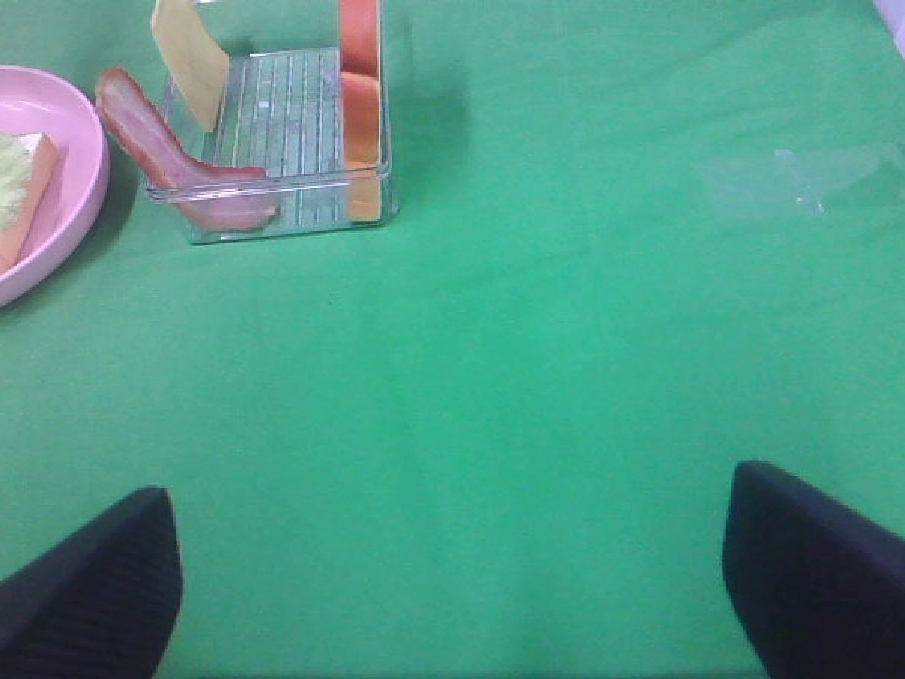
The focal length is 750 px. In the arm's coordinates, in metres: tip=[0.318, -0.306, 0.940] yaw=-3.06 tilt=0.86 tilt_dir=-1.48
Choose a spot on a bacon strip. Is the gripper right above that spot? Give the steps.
Bacon strip: pixel (139, 126)
Where the gripper would land: (431, 655)
Error right in the picture ≈ -0.149 m
Error up in the picture ≈ 0.251 m
Picture right, in the arm's axes = (cos(yaw), sin(yaw)) = (cos(-3.06), sin(-3.06)) = (-0.997, -0.082)
Picture up, in the arm's axes = (-sin(yaw), cos(yaw)) = (0.082, -0.997)
Move = error right × picture right + error up × picture up = -0.149 × (-0.997, -0.082) + 0.251 × (0.082, -0.997) = (0.169, -0.238) m
Goal = tip + move = (0.318, -0.306) + (0.169, -0.238) = (0.487, -0.544) m
Distance to move = √(0.169² + (-0.238)²) = 0.292 m
Lined up (within 0.02 m)? 0.292 ≥ 0.02, so no
